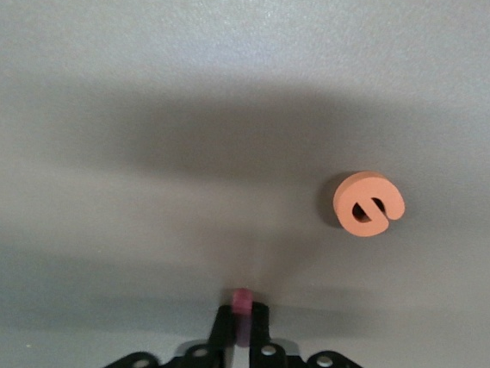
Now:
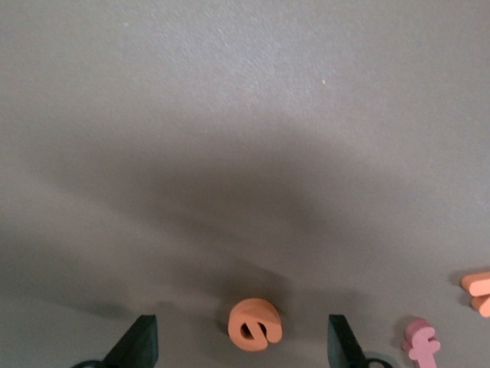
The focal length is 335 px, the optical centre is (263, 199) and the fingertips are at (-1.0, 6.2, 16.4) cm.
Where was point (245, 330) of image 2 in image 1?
[359, 211]
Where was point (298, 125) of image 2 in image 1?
out of view
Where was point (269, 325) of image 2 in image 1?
[387, 198]
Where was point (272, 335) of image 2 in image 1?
[392, 210]
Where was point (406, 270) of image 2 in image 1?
out of view
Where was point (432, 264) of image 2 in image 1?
out of view
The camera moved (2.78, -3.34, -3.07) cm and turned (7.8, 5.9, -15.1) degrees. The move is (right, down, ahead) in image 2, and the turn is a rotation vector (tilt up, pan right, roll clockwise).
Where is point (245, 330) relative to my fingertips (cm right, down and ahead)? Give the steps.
Match in image 1: (359, 211)
Lens distortion: small
With the camera's turn undone = (359, 211) rotated by (-7.8, -5.9, 15.1) degrees = (312, 276)
Shift in x = 312 - 245 = 67 px
Pixels from centre = 312 - 263 = 49 px
Depth = (focal length * move right - pixels from centre * move ahead) / shift = (335 * 2.78 - 49 * (-3.07)) / 67 = (931.3 - (-150.43)) / 67 = 1081.73 / 67 = 16.1 cm
Right of the camera = (x - centre x) * depth / focal length = (245 - 263) * 16.1 / 335 = -0.9 cm
Down from the camera = (y - centre y) * depth / focal length = (330 - 199) * 16.1 / 335 = 6.3 cm
From the fingertips = (right, down, depth) - fingertips = (-0.9, 6.3, 16.1) - (-1.0, 6.2, 16.4) = (0.1, 0.1, -0.3) cm
Between the fingers? yes
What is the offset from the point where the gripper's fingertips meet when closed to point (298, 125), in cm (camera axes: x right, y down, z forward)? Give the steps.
Match in image 1: out of view, so can't triangulate
Estimated depth ~ 14.5 cm
Right of the camera = (x - centre x) * depth / focal length = (298 - 263) * 14.5 / 335 = 1.5 cm
Down from the camera = (y - centre y) * depth / focal length = (125 - 199) * 14.5 / 335 = -3.2 cm
From the fingertips = (right, down, depth) - fingertips = (1.5, -3.2, 14.5) - (-1.0, 6.2, 16.4) = (2.5, -9.4, -1.9) cm
Between the fingers? no
